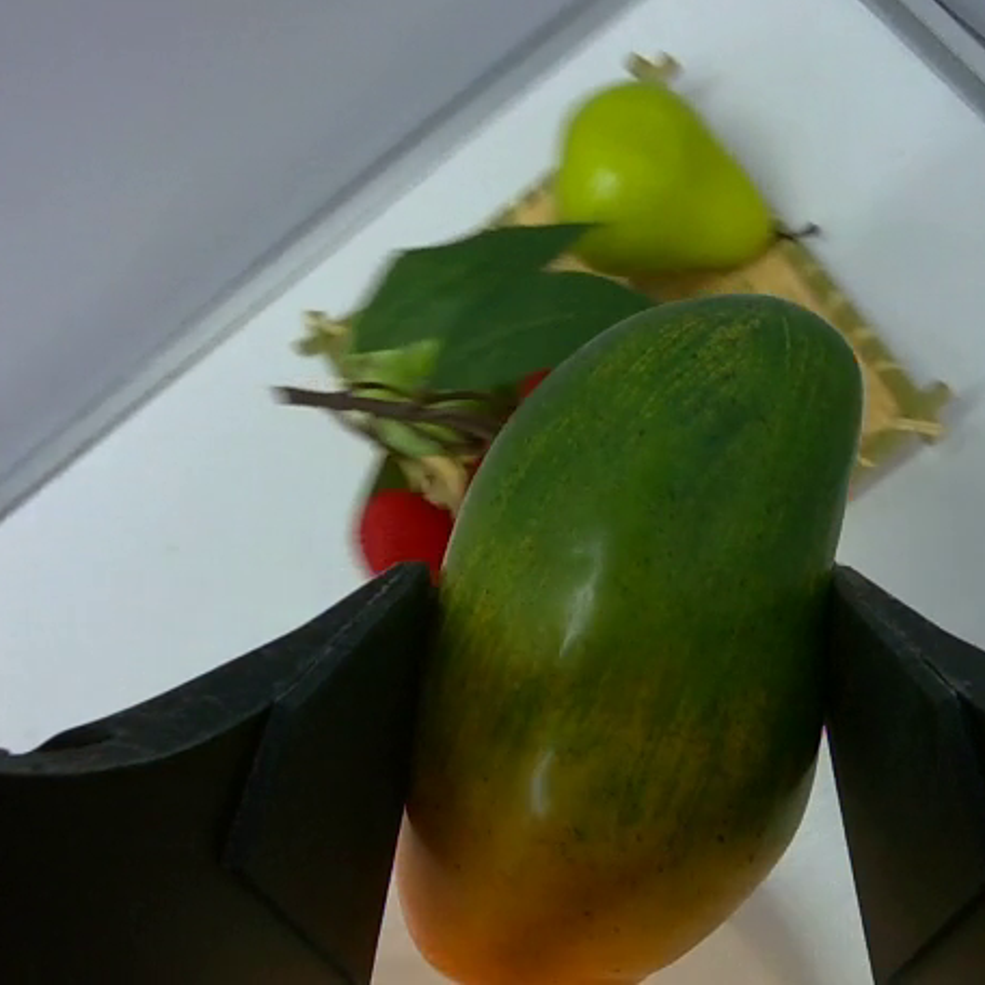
Prompt: Printed on a clear overhead transparency and flipped over, which side of the red berries would the yellow-green pear show up on, left or right?
Response: Left

Prompt: From this camera angle, which side of the red berries should you avoid searching to find the mango: left or right?
Response: Left

Prompt: If this photo were flipped top-to-bottom, on which side would the yellow-green pear appear, left or right?
Response: Right

Prompt: Suppose the yellow-green pear and the mango traded spots. Would the yellow-green pear then be nearer the camera than the mango?
Response: Yes

